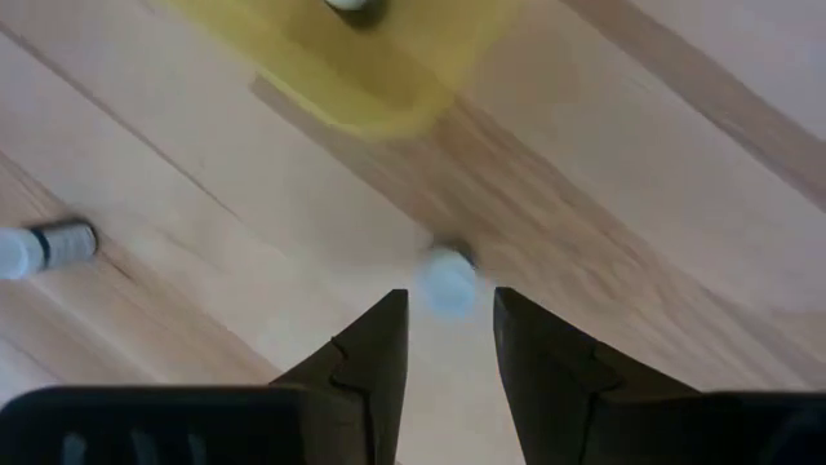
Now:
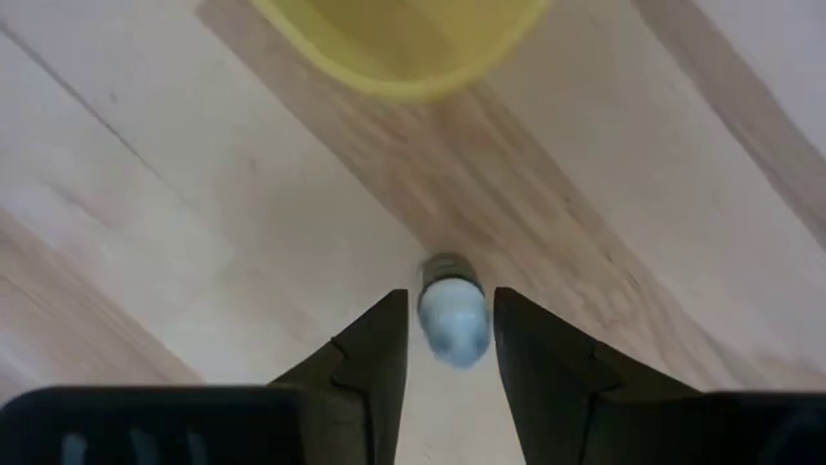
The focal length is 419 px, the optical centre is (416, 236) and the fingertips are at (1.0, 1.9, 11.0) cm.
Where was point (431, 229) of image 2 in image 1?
[442, 225]
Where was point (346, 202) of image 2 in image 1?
[374, 213]
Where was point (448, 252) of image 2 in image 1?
[455, 240]
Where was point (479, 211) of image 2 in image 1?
[485, 208]
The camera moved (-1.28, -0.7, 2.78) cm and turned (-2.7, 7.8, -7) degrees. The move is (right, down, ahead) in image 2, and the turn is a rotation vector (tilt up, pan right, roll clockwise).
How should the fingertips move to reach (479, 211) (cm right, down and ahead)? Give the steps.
Same point in image 1: (485, 208)
Lens distortion: small
With the camera's turn undone = (485, 208) rotated by (2.7, -7.8, 7) degrees = (432, 194)
Disparity in x = 432 - 479 = -47 px
Pixels from centre = 432 - 416 = 16 px
Depth = (focal length * move right - pixels from centre * move ahead) / disparity = (419 * (-1.28) - 16 * 2.78) / (-47) = (-536.32 - 44.48) / (-47) = -580.8 / (-47) = 12.4 cm
Right of the camera = (x - centre x) * depth / focal length = (479 - 416) * 12.4 / 419 = 1.9 cm
Down from the camera = (y - centre y) * depth / focal length = (211 - 236) * 12.4 / 419 = -0.7 cm
From the fingertips = (right, down, depth) - fingertips = (1.9, -0.7, 12.4) - (1.0, 1.9, 11.0) = (0.9, -2.6, 1.4) cm
Between the fingers? no
